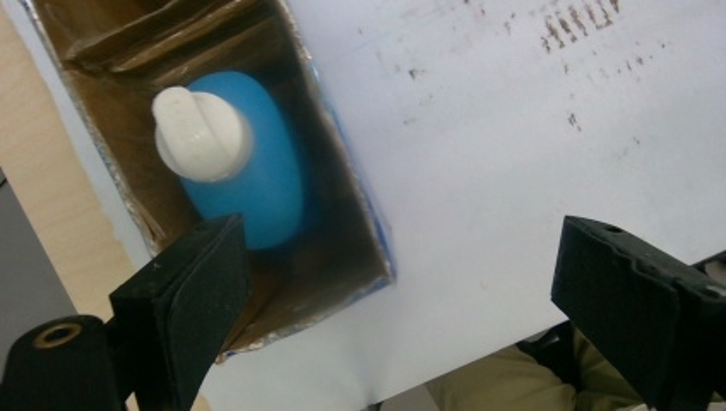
[request] At what distance from the camera does the spot at pixel (351, 384) appear?
[reply] 34.2 centimeters.
[request] Need depth of the white cap from the camera.
[reply] 12.9 centimeters.
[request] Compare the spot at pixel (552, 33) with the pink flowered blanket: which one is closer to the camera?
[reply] Not in frame.
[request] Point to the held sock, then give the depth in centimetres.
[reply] Not found.
